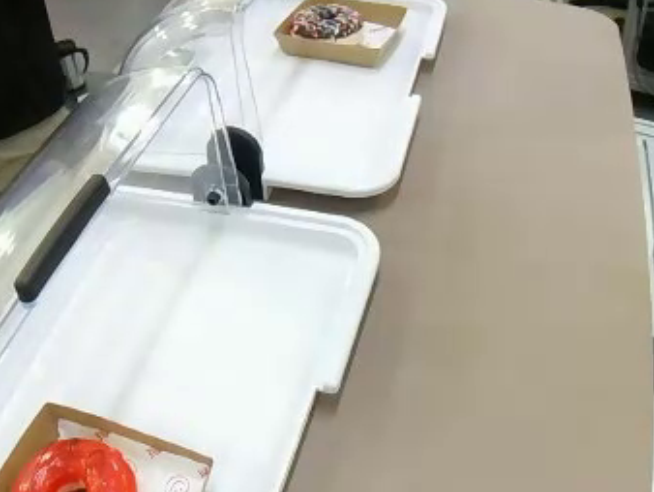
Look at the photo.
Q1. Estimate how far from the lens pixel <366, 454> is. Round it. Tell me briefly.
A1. In camera coordinates, pixel <366, 454> has a depth of 49 cm.

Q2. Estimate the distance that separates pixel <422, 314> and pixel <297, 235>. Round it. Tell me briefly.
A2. Pixel <422, 314> and pixel <297, 235> sit about 13 cm from each other.

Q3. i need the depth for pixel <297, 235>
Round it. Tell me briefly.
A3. Pixel <297, 235> has a depth from the camera of 62 cm.

